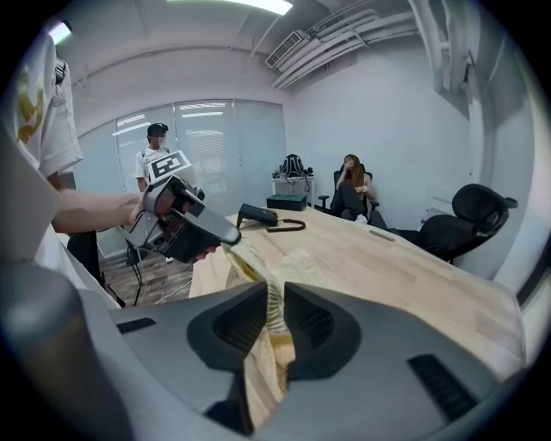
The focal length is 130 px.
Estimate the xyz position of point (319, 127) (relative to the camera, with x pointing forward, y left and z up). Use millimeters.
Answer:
(1881, -751, 1534)

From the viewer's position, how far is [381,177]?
1342 millimetres

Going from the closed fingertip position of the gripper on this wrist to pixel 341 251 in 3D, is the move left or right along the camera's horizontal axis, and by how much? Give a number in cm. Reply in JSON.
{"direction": "right", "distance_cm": 22.8}

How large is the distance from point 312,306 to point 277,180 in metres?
2.231

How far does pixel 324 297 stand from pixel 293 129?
118.26 inches

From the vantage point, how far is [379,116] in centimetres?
110.5

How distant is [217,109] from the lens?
1.746m

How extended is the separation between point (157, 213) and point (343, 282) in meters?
0.407

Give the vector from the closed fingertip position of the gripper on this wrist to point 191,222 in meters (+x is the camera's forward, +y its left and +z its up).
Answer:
(0.041, 0.100, 0.047)

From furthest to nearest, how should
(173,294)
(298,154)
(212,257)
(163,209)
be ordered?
(298,154) → (173,294) → (212,257) → (163,209)

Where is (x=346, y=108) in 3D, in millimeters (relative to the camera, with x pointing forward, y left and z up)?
(1400, -1027, 1595)

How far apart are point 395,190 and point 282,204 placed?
1.511 meters

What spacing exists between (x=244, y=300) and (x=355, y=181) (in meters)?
1.578

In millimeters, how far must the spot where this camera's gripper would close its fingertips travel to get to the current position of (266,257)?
315

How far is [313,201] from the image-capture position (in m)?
2.352

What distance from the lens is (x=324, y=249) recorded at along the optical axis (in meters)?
0.425

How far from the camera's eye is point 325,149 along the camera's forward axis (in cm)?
192.1

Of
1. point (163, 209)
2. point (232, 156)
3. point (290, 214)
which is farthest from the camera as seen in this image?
point (232, 156)

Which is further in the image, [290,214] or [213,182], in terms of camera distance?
[213,182]

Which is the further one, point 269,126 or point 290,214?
point 269,126

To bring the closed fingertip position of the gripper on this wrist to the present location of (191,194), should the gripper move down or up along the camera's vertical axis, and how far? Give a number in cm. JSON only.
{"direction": "up", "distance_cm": 8.6}

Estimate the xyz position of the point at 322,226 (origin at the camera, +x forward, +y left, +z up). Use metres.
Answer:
(0.579, -0.217, -0.037)

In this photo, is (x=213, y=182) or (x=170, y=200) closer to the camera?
(x=170, y=200)

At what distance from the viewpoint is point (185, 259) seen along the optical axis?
0.172 m

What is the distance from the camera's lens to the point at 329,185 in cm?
206.3

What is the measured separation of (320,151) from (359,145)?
26.89 inches

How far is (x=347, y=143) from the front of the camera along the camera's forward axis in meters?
1.593
